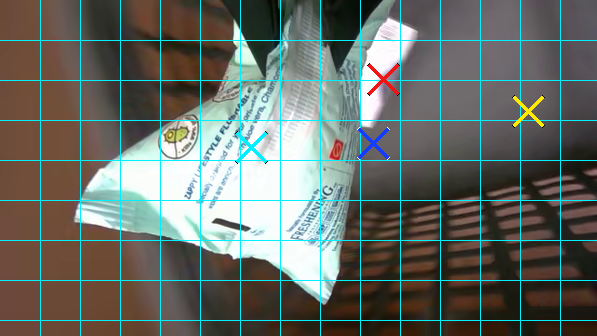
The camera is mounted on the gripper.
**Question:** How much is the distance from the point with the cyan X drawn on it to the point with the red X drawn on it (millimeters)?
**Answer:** 271 millimetres

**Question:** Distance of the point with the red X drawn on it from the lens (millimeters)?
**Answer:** 314 millimetres

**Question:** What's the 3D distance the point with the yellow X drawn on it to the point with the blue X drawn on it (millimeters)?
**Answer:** 147 millimetres

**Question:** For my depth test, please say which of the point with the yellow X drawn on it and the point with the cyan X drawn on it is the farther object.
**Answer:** the point with the yellow X drawn on it

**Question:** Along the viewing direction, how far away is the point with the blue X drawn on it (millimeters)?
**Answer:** 347 millimetres

